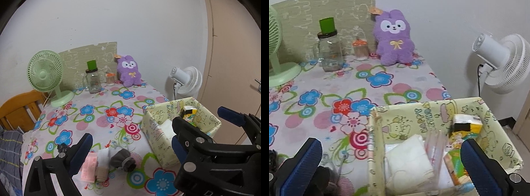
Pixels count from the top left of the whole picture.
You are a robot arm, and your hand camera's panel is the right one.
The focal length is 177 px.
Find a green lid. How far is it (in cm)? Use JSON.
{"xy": [326, 25], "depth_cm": 52.9}
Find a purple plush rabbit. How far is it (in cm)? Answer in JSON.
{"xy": [394, 38], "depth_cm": 59.8}
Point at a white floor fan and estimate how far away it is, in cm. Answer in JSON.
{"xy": [504, 63], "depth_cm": 62.9}
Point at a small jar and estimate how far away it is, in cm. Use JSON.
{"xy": [360, 48], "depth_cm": 64.0}
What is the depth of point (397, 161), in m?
0.26
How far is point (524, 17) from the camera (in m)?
0.73
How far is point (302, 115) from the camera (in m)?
0.42
